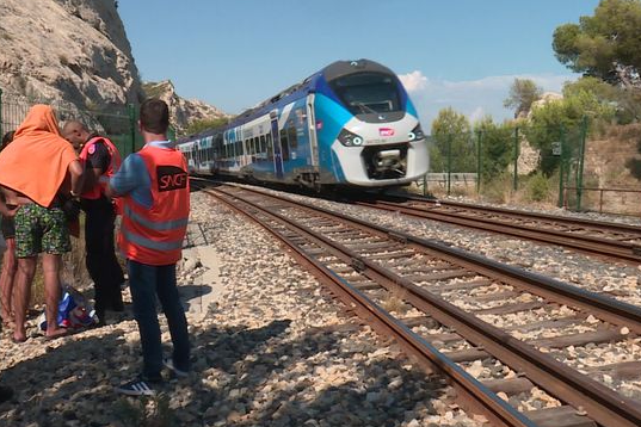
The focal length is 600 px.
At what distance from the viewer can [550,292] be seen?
5.86 m

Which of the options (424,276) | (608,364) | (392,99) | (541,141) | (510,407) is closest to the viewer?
(510,407)

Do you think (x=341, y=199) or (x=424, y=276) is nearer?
(x=424, y=276)

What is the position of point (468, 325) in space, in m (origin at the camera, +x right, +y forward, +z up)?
(1.21, 4.89, -0.91)

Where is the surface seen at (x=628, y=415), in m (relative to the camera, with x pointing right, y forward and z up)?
(1.59, 3.09, -1.04)

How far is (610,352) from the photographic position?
4.40 meters

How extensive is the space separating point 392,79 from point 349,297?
37.2 ft

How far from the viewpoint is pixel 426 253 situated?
337 inches

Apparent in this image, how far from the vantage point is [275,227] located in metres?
12.5

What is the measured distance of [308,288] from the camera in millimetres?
6896

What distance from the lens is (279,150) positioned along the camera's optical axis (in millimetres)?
19487

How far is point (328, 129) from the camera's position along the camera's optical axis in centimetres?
1542

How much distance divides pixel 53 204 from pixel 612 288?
5.58 meters

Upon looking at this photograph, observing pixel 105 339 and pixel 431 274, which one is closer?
pixel 105 339

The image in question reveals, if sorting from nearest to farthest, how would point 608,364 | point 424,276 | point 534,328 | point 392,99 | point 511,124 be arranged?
1. point 608,364
2. point 534,328
3. point 424,276
4. point 392,99
5. point 511,124

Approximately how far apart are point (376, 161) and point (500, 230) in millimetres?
5413

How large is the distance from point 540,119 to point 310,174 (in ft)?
164

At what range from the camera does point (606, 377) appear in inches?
153

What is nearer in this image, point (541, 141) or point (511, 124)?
point (541, 141)

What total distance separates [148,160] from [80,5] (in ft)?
135

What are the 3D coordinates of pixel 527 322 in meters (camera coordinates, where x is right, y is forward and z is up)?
(1.80, 5.24, -0.95)

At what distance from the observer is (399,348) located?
4.63 m

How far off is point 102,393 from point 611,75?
3694 cm
